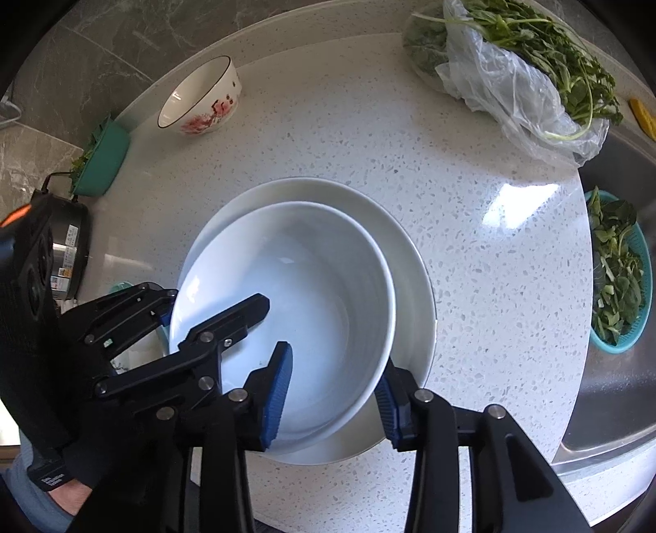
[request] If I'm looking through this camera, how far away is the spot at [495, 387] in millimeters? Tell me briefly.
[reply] 132 mm.
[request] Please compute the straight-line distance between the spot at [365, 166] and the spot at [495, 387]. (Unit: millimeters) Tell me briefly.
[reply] That's roughly 186 mm.
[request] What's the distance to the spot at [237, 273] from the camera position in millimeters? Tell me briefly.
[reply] Around 130 mm.
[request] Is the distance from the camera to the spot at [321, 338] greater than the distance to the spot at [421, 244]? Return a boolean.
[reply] false
